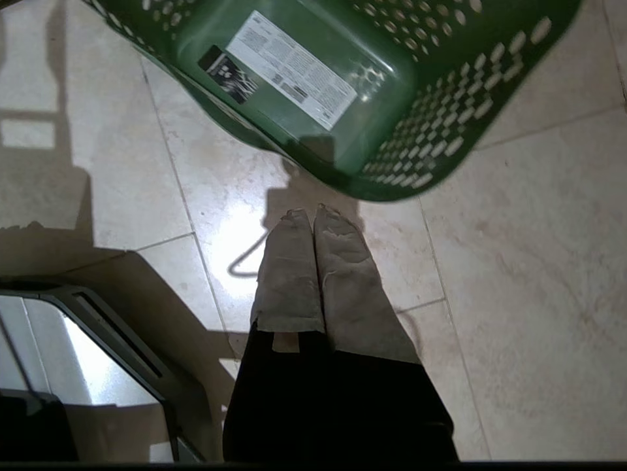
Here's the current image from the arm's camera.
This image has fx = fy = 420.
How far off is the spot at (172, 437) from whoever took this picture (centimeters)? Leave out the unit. 41.1
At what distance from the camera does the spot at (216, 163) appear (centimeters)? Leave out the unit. 62.0
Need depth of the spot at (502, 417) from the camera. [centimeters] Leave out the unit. 67.5
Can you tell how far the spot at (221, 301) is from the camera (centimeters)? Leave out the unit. 62.8
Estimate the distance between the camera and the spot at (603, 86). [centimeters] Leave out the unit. 66.2
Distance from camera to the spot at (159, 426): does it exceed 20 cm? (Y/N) Y
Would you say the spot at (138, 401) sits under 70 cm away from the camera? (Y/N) Y
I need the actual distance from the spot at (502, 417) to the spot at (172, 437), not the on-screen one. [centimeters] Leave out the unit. 51.2
